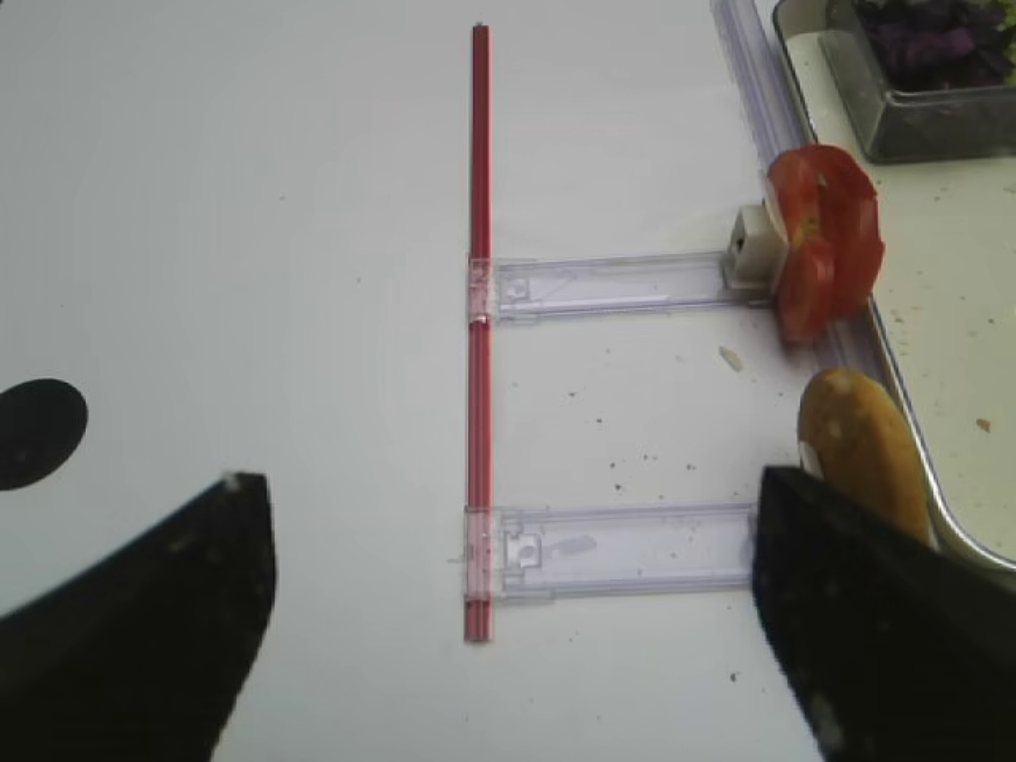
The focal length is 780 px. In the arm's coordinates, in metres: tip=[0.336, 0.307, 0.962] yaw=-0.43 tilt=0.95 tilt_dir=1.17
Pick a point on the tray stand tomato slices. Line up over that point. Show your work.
Tray stand tomato slices: pixel (818, 240)
Where the gripper would land: (530, 714)
Gap right in the image: about 0.122 m
Gap up in the image: about 0.167 m
Image right, in the arm's axes = (cos(yaw), sin(yaw)) = (cos(-0.43), sin(-0.43)) = (0.909, -0.417)
Image up, in the arm's axes = (-sin(yaw), cos(yaw)) = (0.417, 0.909)
Move = gap right * image right + gap up * image up = 0.122 * (0.909, -0.417) + 0.167 * (0.417, 0.909) = (0.181, 0.101) m
Target = tip + move = (0.336, 0.307) + (0.181, 0.101) = (0.517, 0.408) m
Length of the move = sqrt(0.181^2 + 0.101^2) = 0.207 m
Lined up already (within 0.02 m)? 0.207 >= 0.02, so no
